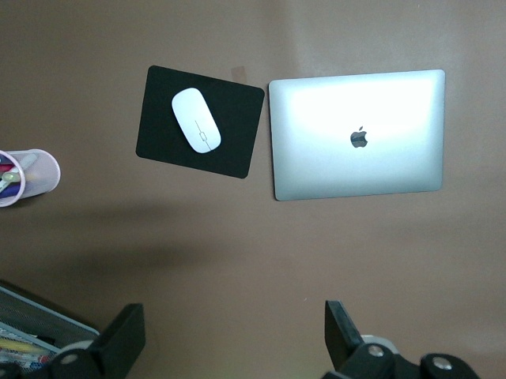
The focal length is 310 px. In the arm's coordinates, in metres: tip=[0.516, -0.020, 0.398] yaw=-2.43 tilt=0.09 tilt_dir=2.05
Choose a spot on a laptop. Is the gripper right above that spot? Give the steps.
Laptop: pixel (353, 134)
Where the gripper would land: (254, 187)
Error right in the picture ≈ 0.178 m
Error up in the picture ≈ 0.091 m
Picture right, in the arm's axes = (cos(yaw), sin(yaw)) = (cos(-2.43), sin(-2.43)) = (-0.757, -0.653)
Picture up, in the arm's axes = (-sin(yaw), cos(yaw)) = (0.653, -0.757)
Move = error right * picture right + error up * picture up = 0.178 * (-0.757, -0.653) + 0.091 * (0.653, -0.757) = (-0.075, -0.185) m
New position = tip + move = (0.516, -0.020) + (-0.075, -0.185) = (0.441, -0.205) m
Distance to move = sqrt((-0.075)^2 + (-0.185)^2) = 0.200 m
Lined up (within 0.02 m)? 0.200 >= 0.02, so no
